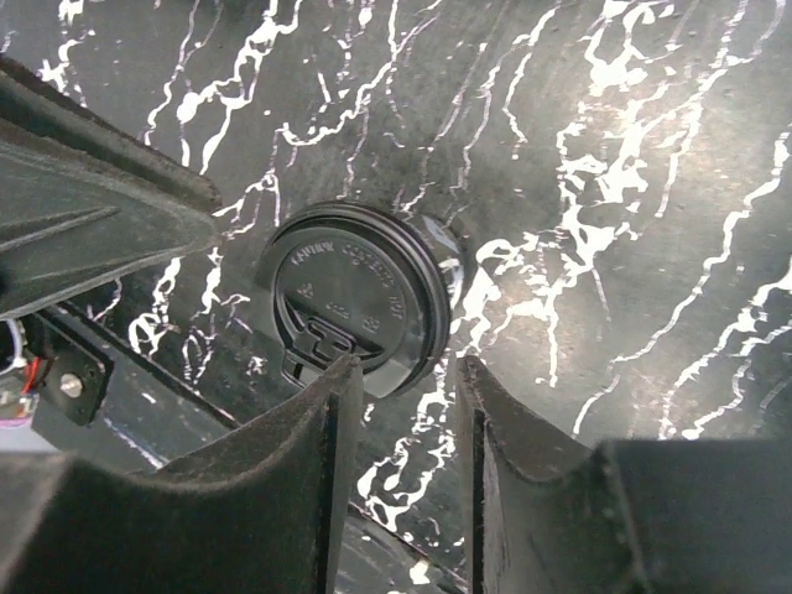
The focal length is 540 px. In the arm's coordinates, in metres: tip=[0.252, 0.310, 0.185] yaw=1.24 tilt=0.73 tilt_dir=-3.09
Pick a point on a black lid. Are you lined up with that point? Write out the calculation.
Black lid: pixel (353, 297)
Where the gripper would land, going straight down: (510, 273)
Error right in the image ≈ -0.045 m
Error up in the image ≈ 0.006 m (measured in the arm's xy plane; from this camera angle, the point appears below the landing spot)
Image right, in the arm's axes = (cos(yaw), sin(yaw)) = (cos(1.24), sin(1.24)) = (0.325, 0.946)
Image up, in the arm's axes = (-sin(yaw), cos(yaw)) = (-0.946, 0.325)
Move = error right × image right + error up × image up = -0.045 × (0.325, 0.946) + 0.006 × (-0.946, 0.325) = (-0.020, -0.041) m
Goal = tip + move = (0.252, 0.310) + (-0.020, -0.041) = (0.232, 0.269) m
Distance to move = √((-0.020)² + (-0.041)²) = 0.046 m
Lined up (within 0.02 m)? 0.046 ≥ 0.02, so no
